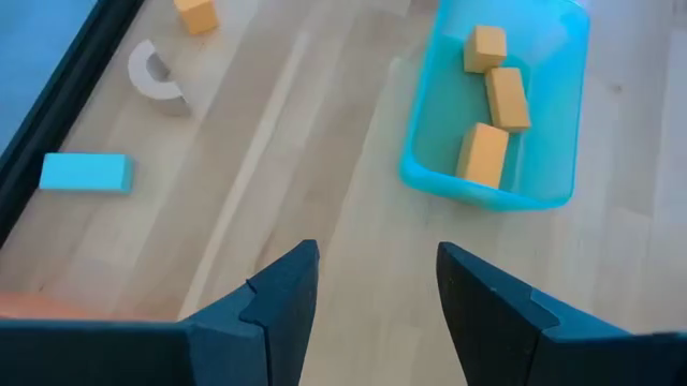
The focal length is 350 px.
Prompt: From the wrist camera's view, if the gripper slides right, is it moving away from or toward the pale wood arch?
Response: away from

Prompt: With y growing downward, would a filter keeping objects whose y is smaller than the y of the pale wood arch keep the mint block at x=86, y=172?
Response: no

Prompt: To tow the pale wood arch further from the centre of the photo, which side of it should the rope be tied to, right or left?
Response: left

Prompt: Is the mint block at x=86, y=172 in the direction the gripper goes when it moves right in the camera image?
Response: no

